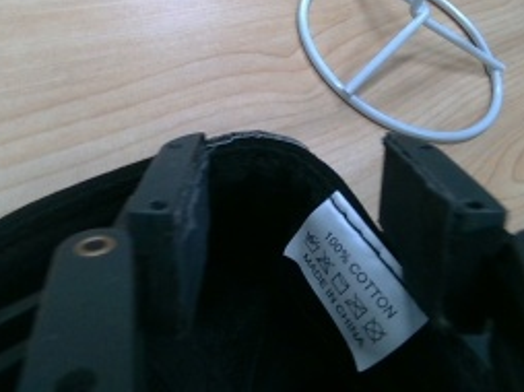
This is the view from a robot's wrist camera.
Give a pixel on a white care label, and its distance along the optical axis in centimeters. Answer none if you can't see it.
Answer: column 353, row 279, 9 cm
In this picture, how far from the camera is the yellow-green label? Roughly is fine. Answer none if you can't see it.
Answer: none
